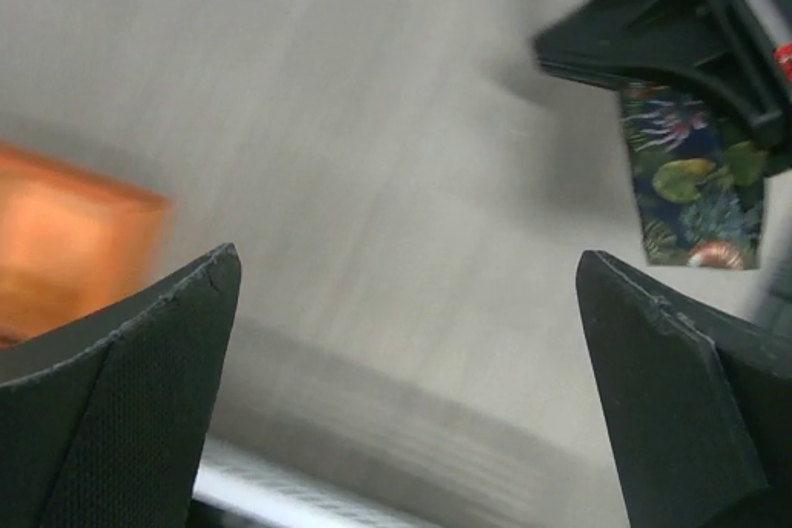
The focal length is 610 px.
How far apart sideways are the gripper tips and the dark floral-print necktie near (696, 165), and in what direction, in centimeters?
Right: 10.6 cm.

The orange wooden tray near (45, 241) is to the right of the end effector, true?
No.

